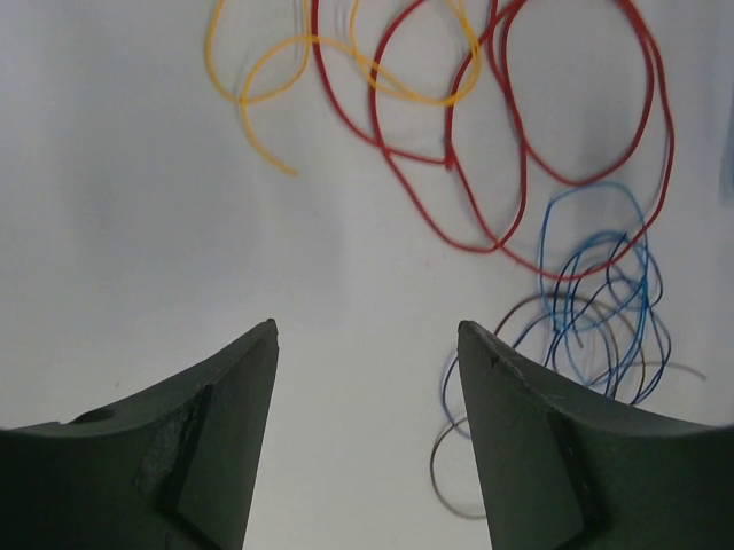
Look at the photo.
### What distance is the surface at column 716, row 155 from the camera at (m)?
0.361 meters.

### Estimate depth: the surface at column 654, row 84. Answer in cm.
32.5 centimeters.

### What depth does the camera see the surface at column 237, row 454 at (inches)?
4.2 inches.

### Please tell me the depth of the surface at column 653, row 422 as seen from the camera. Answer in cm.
6.9 centimeters.

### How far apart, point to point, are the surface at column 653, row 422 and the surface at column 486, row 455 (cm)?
5.3 centimeters.

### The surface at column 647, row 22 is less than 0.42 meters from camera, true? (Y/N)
Y.

